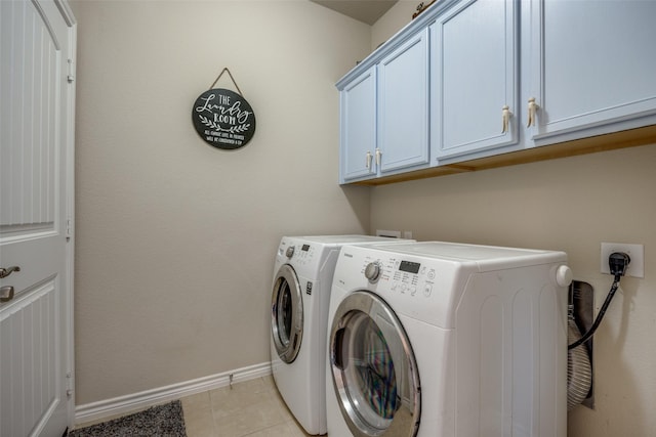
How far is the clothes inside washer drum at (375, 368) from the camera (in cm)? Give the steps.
Edge pixels: (371, 327), (390, 419)
Physical size ≈ 36.1 cm
Size in the image = sqrt((390 - 371)^2 + (419 - 327)^2) = 94 px
Focal length ≈ 300 px
Depth = focal length * physical size / size in the image = 300 * 36.1 / 94 = 115.2 cm
